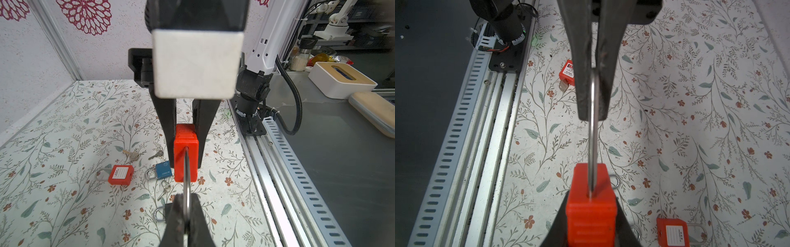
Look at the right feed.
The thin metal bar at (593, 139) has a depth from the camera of 0.060 m.
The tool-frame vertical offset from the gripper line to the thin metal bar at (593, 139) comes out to 0.053 m up.
